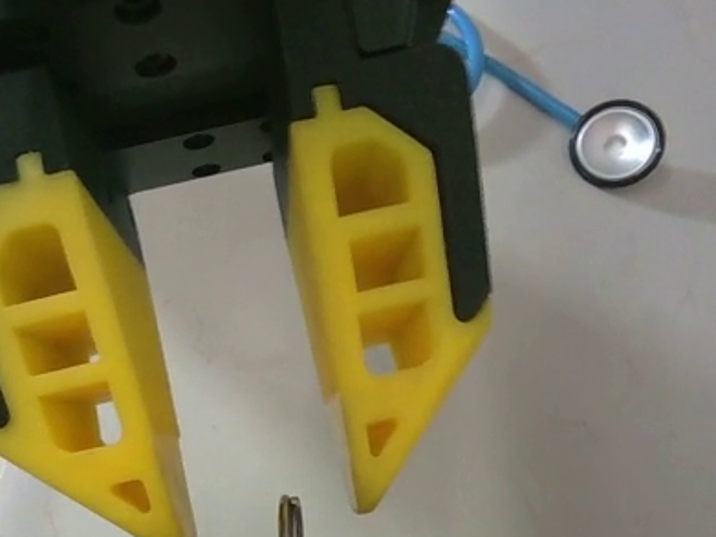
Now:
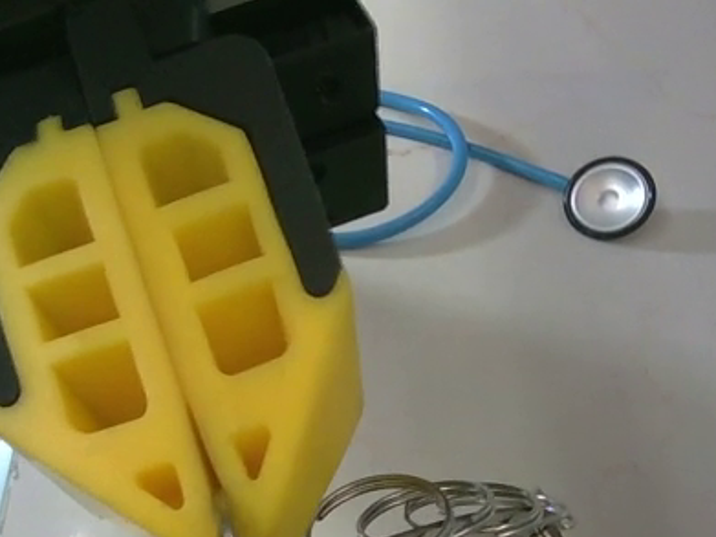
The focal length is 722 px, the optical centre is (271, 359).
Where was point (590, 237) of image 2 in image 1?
[588, 182]
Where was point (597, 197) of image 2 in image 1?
[605, 140]
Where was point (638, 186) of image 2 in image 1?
[648, 137]
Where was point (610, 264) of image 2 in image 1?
[603, 214]
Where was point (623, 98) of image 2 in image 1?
[651, 35]
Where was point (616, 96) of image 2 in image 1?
[644, 31]
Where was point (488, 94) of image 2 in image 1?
[514, 2]
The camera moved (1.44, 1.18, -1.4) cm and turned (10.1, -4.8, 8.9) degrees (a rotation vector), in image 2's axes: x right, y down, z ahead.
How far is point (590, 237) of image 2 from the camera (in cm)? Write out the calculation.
Match in image 1: (588, 182)
Lens distortion: small
With the camera's turn undone = (588, 182) rotated by (-10.1, 4.8, -8.9) degrees = (629, 257)
Parallax in x = 629 − 590 = 39 px
Pixels from centre = 629 − 271 = 358 px
Depth = (focal length × move right − pixels from centre × move ahead) / parallax = (722 × 1.44 − 358 × (-1.4)) / 39 = (1039.68 − (-501.2)) / 39 = 1540.88 / 39 = 39.5 cm
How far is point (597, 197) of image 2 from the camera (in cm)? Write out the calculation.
Match in image 1: (605, 140)
Lens distortion: small
With the camera's turn undone = (605, 140) rotated by (-10.1, 4.8, -8.9) degrees = (636, 214)
Parallax in x = 636 − 597 = 39 px
Pixels from centre = 636 − 271 = 365 px
Depth = (focal length × move right − pixels from centre × move ahead) / parallax = (722 × 1.44 − 365 × (-1.4)) / 39 = (1039.68 − (-511)) / 39 = 1550.68 / 39 = 39.8 cm
